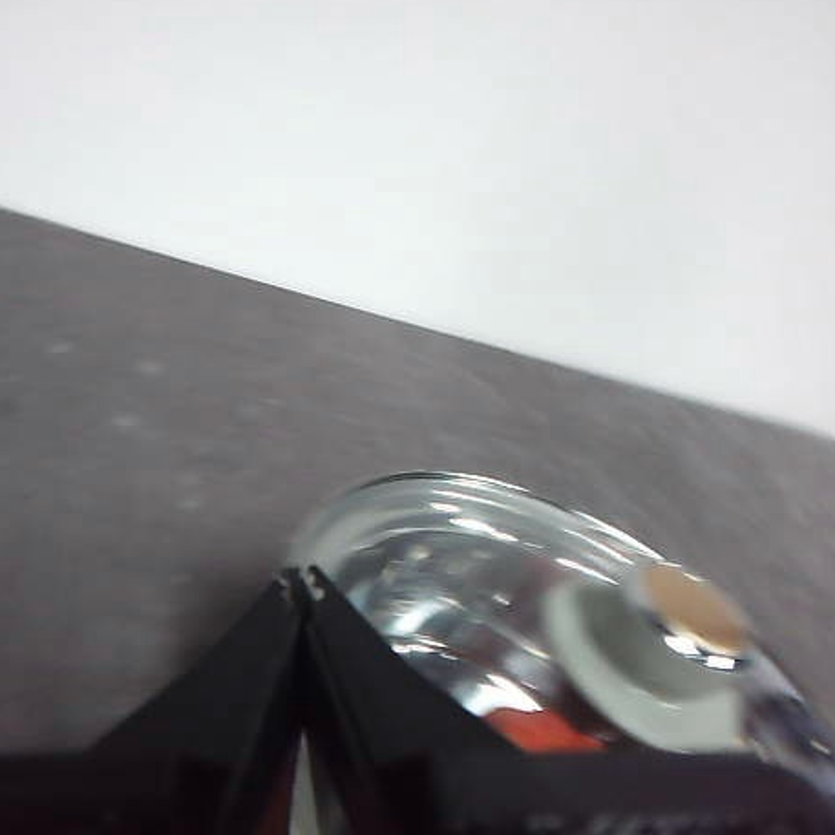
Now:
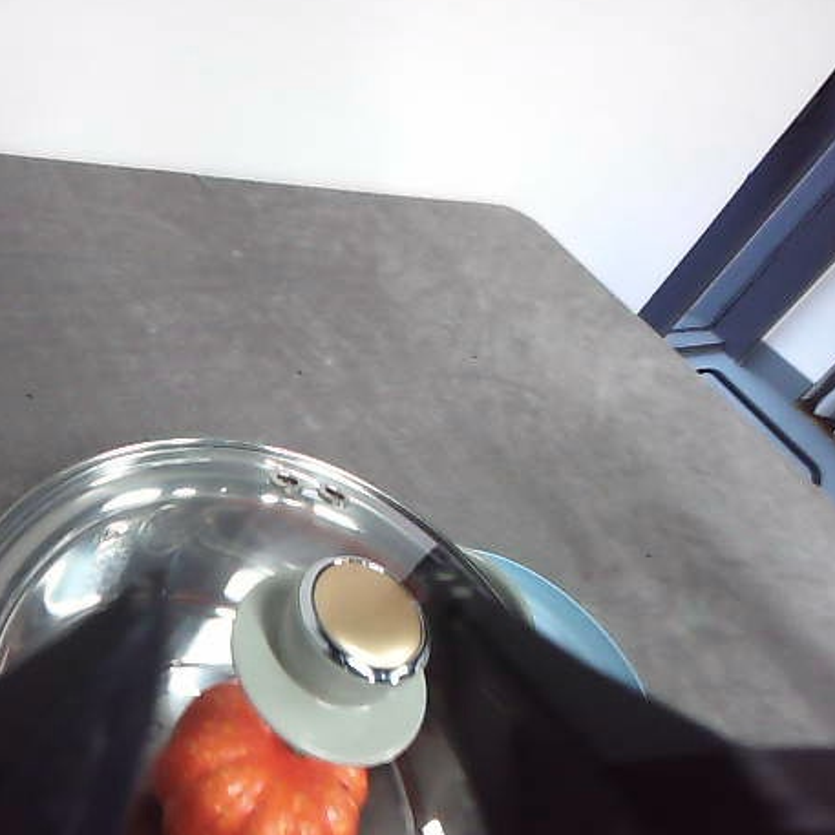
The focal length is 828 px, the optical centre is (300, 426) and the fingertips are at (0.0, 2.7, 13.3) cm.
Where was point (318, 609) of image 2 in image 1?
[646, 591]
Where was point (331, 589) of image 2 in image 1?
[657, 580]
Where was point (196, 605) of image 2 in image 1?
[472, 672]
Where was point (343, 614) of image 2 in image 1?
[669, 599]
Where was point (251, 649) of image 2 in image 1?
[573, 639]
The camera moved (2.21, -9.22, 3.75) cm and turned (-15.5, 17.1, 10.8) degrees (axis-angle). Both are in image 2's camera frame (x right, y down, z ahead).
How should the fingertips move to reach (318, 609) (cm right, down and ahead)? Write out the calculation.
Same point in image 1: (646, 591)
Lens distortion: small
Without the rotation = (646, 591) rotated by (15.5, -17.1, -10.8) degrees = (381, 321)
Disparity in y = 321 - 609 = -288 px
Pixels from centre = 321 - 426 = -105 px
Depth = (focal length * move down - pixels from centre * move ahead) / disparity = (828 * (-9.22) - (-105) * 3.75) / (-288) = (-7634.16 - (-393.75)) / (-288) = -7240.41 / (-288) = 25.1 cm
Right of the camera = (x - centre x) * depth / focal length = (318 - 300) * 25.1 / 828 = 0.5 cm
Down from the camera = (y - centre y) * depth / focal length = (609 - 426) * 25.1 / 828 = 5.5 cm
From the fingertips = (right, down, depth) - fingertips = (0.5, 5.5, 25.1) - (0.0, 2.7, 13.3) = (0.5, 2.8, 11.8) cm
Between the fingers? no
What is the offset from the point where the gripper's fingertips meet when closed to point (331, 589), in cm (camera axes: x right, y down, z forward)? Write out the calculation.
Same point in image 1: (657, 580)
Lens distortion: small
Without the rotation = (657, 580) rotated by (15.5, -17.1, -10.8) degrees = (389, 309)
Disparity in y = 309 - 589 = -280 px
Pixels from centre = 309 - 426 = -117 px
Depth = (focal length * move down - pixels from centre * move ahead) / disparity = (828 * (-9.22) - (-117) * 3.75) / (-280) = (-7634.16 - (-438.75)) / (-280) = -7195.41 / (-280) = 25.7 cm
Right of the camera = (x - centre x) * depth / focal length = (331 - 300) * 25.7 / 828 = 1.0 cm
Down from the camera = (y - centre y) * depth / focal length = (589 - 426) * 25.7 / 828 = 5.1 cm
From the fingertips = (right, down, depth) - fingertips = (1.0, 5.1, 25.7) - (0.0, 2.7, 13.3) = (1.0, 2.4, 12.4) cm
Between the fingers? no
